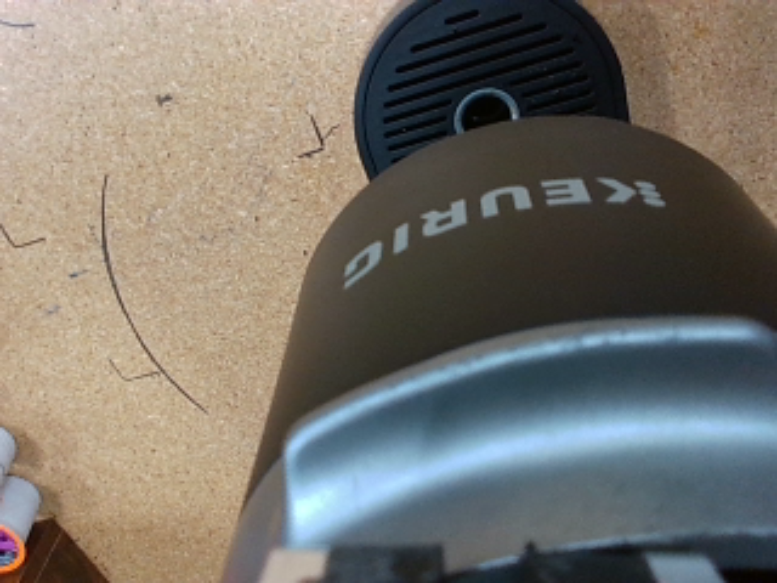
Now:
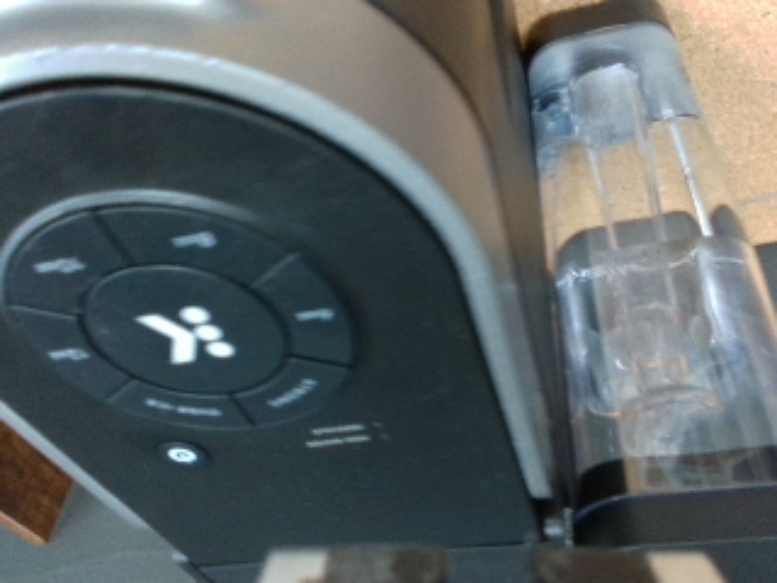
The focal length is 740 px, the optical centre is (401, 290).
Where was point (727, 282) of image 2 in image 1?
out of view
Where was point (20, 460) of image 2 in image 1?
out of view
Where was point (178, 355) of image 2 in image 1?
out of view
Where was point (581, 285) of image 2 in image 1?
out of view
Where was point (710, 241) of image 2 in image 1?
out of view
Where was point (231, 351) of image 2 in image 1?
out of view
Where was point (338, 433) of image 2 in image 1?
out of view
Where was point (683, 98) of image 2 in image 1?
out of view
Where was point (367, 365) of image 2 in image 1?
out of view
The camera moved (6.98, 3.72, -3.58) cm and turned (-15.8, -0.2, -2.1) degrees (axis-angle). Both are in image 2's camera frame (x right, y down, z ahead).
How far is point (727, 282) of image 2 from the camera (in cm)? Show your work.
Match in image 1: out of view, so can't triangulate
Depth ≈ 28.0 cm
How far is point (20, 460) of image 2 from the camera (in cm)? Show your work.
Match in image 1: out of view, so can't triangulate
Depth ≈ 56.0 cm
